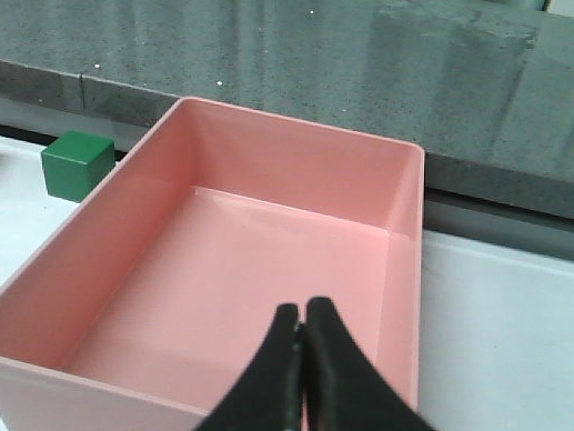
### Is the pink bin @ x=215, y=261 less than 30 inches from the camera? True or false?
True

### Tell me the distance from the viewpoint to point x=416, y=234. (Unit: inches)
About 16.2 inches

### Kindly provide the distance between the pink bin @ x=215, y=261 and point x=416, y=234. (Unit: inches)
About 7.3 inches

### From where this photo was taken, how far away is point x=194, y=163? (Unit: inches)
About 22.2 inches

